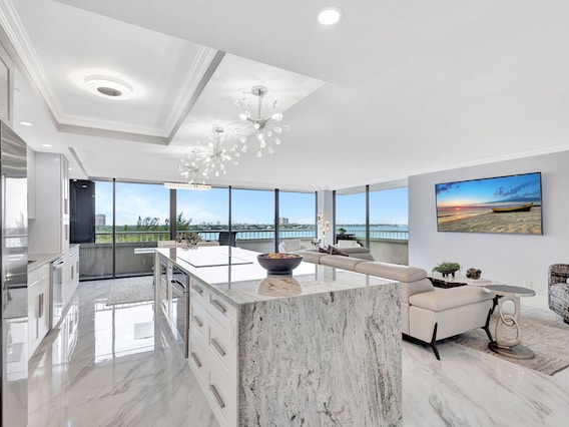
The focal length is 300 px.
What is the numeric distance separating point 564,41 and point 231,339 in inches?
106

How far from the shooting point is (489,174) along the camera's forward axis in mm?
5250

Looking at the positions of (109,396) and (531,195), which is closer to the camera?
(109,396)

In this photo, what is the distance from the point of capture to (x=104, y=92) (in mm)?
2834

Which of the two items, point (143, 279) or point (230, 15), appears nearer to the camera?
point (230, 15)

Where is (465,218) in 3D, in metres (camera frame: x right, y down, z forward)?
(3.40, 0.08, 5.57)

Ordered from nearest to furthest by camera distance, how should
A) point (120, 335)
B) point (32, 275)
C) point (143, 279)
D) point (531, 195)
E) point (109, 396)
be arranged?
1. point (109, 396)
2. point (32, 275)
3. point (120, 335)
4. point (531, 195)
5. point (143, 279)

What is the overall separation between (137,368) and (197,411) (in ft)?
3.06

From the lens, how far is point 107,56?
2.24 m

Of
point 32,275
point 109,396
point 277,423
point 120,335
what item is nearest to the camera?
point 277,423

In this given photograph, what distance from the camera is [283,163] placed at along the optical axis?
5.75 meters

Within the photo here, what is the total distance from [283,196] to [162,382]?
732 cm

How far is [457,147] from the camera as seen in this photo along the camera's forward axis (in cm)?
442

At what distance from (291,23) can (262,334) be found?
1603mm

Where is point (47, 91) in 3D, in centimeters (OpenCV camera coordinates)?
(-220, -113, 276)

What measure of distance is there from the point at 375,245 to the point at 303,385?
726cm

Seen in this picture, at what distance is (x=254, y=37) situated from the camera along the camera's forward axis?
5.46 feet

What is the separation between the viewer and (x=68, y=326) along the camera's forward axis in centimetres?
363

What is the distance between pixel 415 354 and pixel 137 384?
97.9 inches

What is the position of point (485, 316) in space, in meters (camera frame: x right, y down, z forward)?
(2.14, 1.10, 3.17)

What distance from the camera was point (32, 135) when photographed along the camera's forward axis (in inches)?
137

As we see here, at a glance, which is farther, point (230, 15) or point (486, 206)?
point (486, 206)

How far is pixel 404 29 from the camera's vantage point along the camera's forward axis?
157 cm
